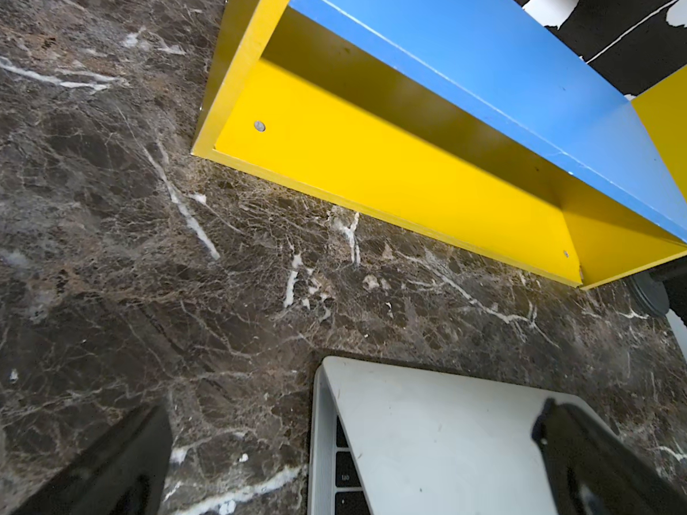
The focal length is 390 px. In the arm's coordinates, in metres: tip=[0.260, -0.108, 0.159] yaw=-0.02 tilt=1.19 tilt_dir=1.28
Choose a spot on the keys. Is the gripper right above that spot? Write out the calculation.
Keys: pixel (346, 473)
Where the gripper would land: (188, 464)
Error right in the image: about 0.087 m
Error up in the image: about -0.002 m
Image right, in the arm's axes = (cos(yaw), sin(yaw)) = (cos(-0.02), sin(-0.02)) = (1.000, -0.020)
Image up, in the arm's axes = (-sin(yaw), cos(yaw)) = (0.020, 1.000)
Move = error right * image right + error up * image up = 0.087 * (1.000, -0.020) + (-0.002) * (0.020, 1.000) = (0.087, -0.004) m
New position = tip + move = (0.260, -0.108) + (0.087, -0.004) = (0.347, -0.112) m
Length of the move = sqrt(0.087^2 + (-0.004)^2) = 0.087 m
Lined up (within 0.02 m)? 0.087 >= 0.02, so no
